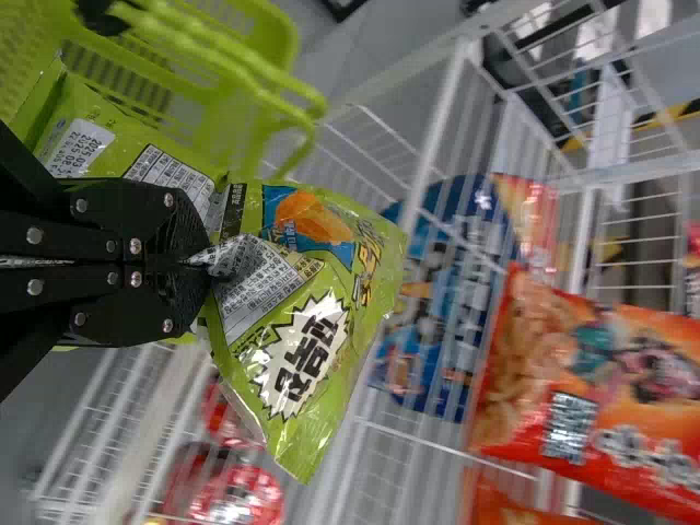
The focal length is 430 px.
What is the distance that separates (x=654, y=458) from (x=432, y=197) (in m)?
0.31

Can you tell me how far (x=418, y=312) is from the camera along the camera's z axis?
45.3cm

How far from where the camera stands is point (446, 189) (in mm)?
483

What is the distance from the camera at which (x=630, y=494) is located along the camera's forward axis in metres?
0.31

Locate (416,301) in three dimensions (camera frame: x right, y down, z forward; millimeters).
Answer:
(65, 44, 458)

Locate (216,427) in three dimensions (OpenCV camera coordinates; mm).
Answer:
(-214, 258, 661)

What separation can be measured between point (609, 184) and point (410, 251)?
245mm

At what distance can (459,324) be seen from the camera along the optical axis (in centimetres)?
43.3

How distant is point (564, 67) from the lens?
99.30 inches

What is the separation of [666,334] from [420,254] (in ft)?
0.77

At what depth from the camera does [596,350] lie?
347mm

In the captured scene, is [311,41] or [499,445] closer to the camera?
[499,445]

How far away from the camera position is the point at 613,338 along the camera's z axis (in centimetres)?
35.0

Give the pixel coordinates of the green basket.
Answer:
(235,120)

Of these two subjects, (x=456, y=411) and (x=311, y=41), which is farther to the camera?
(x=311, y=41)

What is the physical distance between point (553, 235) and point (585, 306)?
0.397 ft

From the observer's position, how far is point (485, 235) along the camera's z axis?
0.45 m

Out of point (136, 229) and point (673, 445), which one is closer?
point (136, 229)
